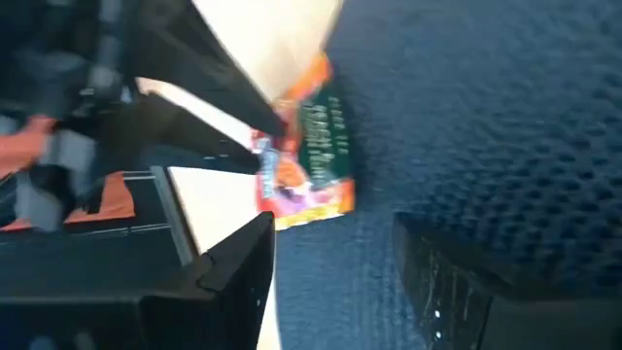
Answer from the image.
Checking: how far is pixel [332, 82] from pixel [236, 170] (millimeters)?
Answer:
approximately 63 mm
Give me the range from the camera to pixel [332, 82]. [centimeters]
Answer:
approximately 13.2 cm
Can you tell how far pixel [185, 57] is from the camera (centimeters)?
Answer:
approximately 11.6 cm
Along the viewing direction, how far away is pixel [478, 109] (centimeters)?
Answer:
approximately 9.3 cm
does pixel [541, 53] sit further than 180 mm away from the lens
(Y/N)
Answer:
N
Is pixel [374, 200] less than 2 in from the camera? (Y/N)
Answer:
N
